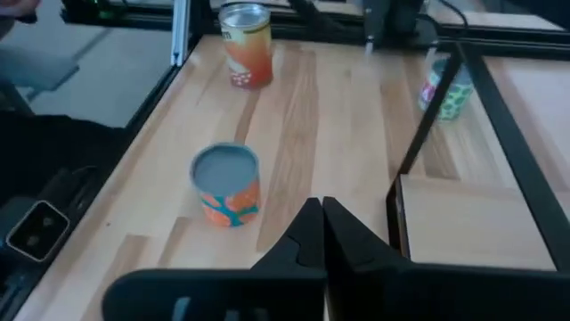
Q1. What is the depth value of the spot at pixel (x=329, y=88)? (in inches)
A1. 18 inches

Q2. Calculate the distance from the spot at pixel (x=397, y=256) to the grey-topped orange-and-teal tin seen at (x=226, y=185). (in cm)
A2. 21 centimetres

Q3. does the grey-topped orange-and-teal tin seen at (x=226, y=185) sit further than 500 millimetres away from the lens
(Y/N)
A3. N

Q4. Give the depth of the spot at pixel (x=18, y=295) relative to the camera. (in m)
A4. 0.25 metres

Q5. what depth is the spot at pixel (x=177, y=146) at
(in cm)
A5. 37 centimetres

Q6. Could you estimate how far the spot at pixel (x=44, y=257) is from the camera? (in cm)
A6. 26 centimetres

